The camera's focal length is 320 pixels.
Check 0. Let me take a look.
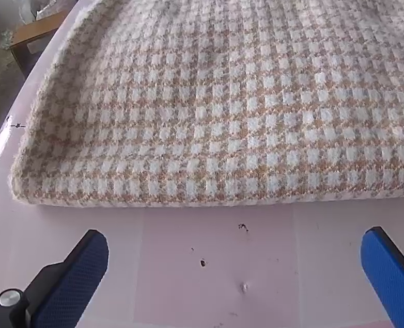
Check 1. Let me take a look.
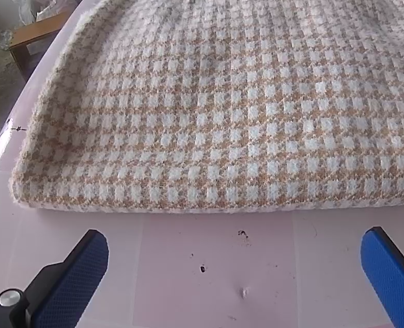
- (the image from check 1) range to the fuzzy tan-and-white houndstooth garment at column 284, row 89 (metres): 0.19
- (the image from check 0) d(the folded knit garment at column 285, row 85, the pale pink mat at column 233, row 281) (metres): 0.12
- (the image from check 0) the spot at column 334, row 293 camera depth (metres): 0.16
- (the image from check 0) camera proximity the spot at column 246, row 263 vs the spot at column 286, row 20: spot at column 246, row 263
